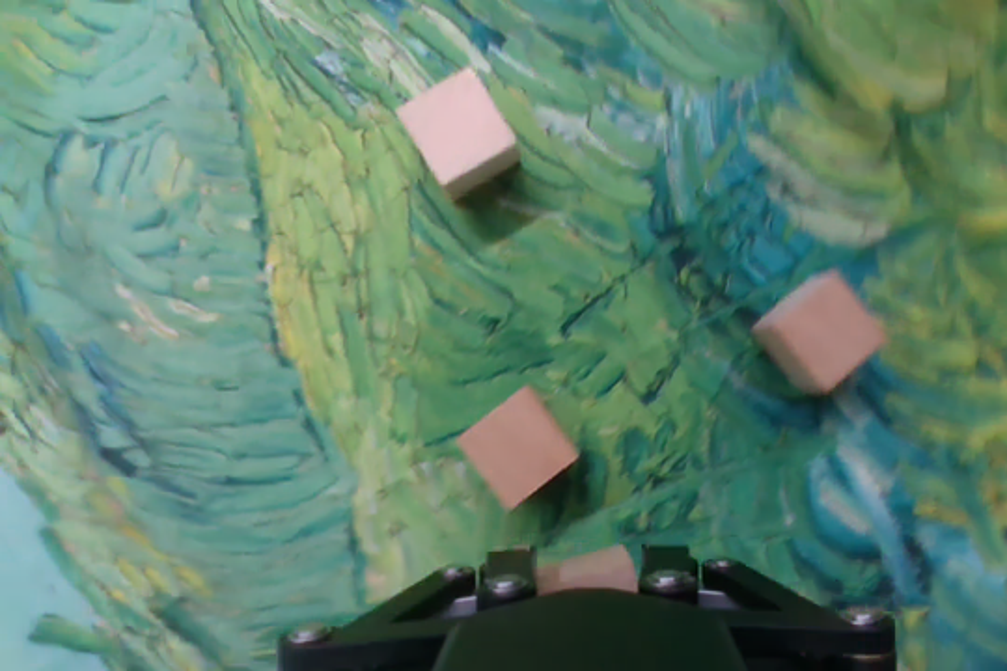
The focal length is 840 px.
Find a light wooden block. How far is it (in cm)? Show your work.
Position in the image: (519, 450)
Edges: (482, 474), (555, 420)
Size in the image = √((555 - 482)² + (474 - 420)²) = 91 px
Physical size ≈ 3.0 cm
Distance from the camera = focal length · physical size / size in the image = 840 · 3.0 / 91 = 27.7 cm
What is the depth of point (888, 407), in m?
0.320
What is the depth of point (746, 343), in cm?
31.7
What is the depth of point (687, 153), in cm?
31.8
